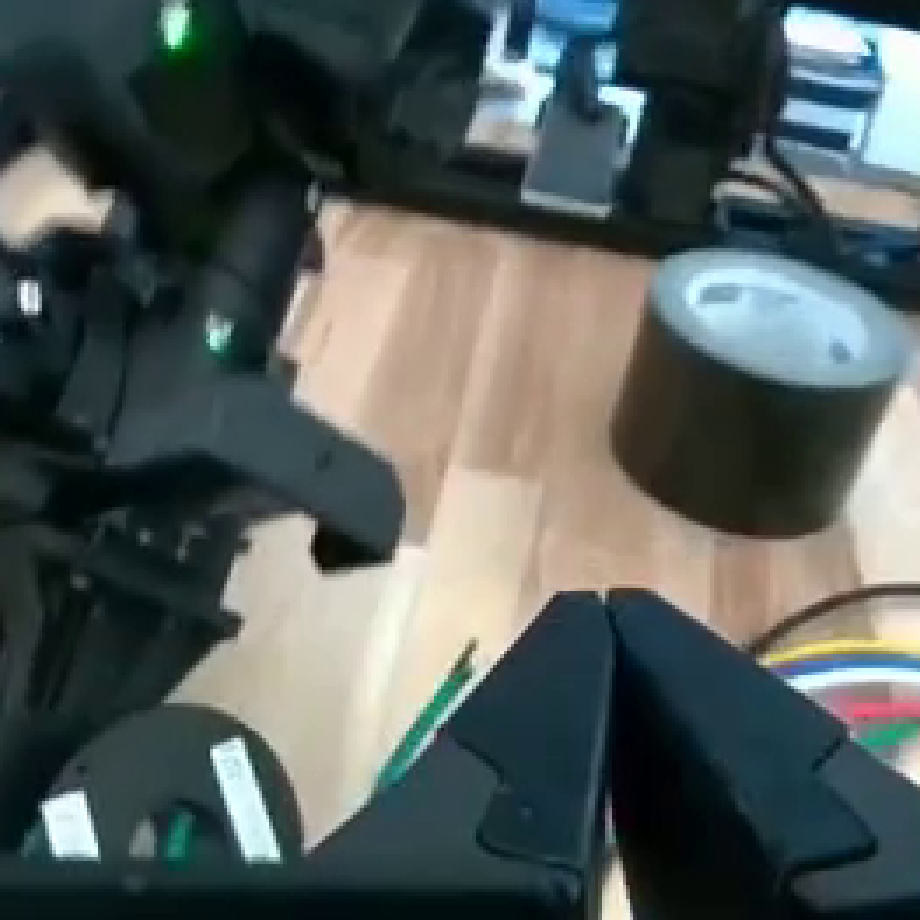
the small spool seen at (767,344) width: 9.8 centimetres
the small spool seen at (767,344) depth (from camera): 44.1 centimetres
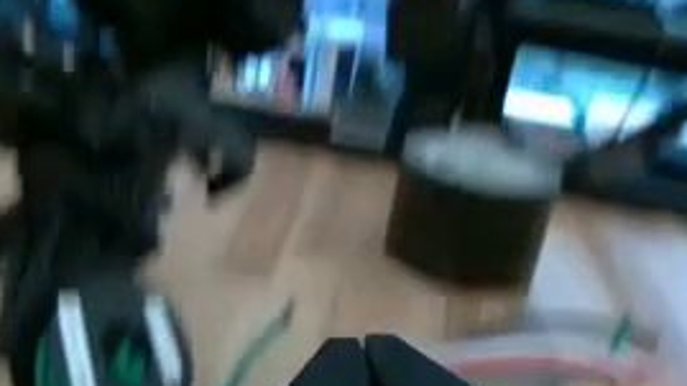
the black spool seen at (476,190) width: 9.8 centimetres
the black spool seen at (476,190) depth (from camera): 50.7 centimetres
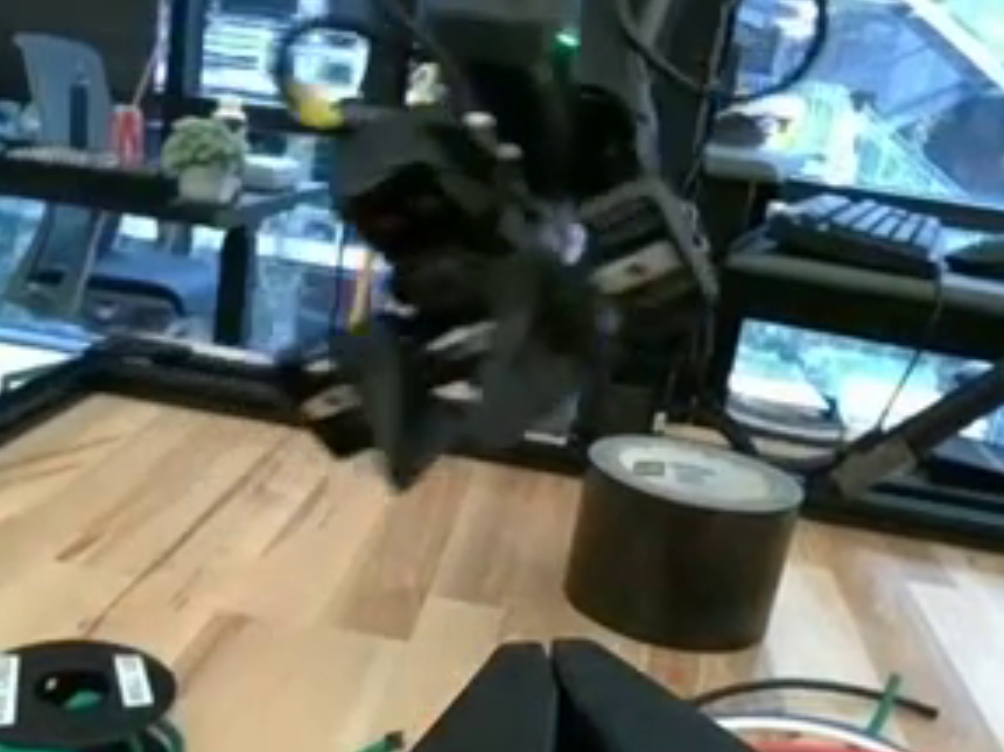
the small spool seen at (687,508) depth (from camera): 51.6 centimetres
